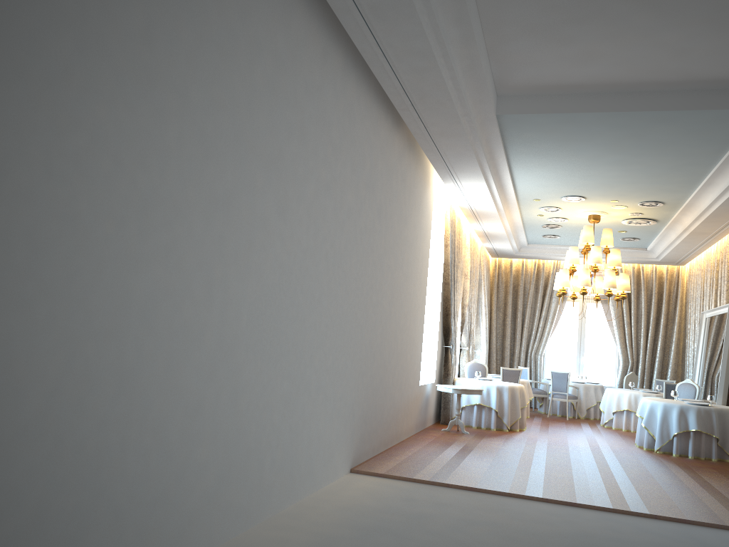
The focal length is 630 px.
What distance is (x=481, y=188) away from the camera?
10379 millimetres

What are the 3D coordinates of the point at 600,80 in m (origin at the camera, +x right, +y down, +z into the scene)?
(2.67, -2.18, 7.15)

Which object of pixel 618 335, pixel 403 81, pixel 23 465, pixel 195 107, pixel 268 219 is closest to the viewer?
pixel 23 465

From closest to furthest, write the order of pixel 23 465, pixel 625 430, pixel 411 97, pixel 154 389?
pixel 23 465, pixel 154 389, pixel 411 97, pixel 625 430

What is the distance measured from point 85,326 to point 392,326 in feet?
18.8

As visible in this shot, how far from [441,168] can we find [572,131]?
2015 mm

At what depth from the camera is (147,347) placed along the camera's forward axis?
3.38 metres

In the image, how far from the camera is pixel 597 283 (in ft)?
42.3

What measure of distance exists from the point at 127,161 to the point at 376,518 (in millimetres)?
3568

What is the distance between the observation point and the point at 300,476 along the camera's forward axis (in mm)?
5574

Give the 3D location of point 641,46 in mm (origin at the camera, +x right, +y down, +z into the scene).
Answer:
(2770, -2265, 6306)

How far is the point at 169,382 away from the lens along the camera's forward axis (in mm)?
3595

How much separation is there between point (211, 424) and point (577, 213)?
1034 cm

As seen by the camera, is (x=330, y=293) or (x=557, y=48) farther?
(x=557, y=48)

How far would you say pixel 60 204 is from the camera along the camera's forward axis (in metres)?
2.75

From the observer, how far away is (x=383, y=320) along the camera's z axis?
7.95 meters

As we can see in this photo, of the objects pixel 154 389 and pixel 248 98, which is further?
pixel 248 98

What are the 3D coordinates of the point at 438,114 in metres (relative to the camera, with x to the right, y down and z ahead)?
(0.85, -1.83, 7.24)

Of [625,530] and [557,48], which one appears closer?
[625,530]

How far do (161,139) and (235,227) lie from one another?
0.95 metres

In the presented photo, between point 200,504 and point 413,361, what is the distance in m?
6.03

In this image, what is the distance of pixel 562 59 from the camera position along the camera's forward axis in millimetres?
6721

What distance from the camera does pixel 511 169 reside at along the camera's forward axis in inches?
396
